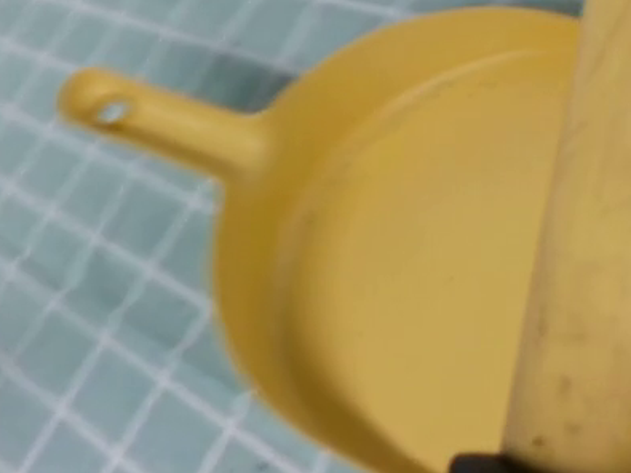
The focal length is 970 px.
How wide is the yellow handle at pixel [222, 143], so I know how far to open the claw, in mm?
27 mm or so.

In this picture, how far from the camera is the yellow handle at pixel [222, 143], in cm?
The depth is 43.2 cm.

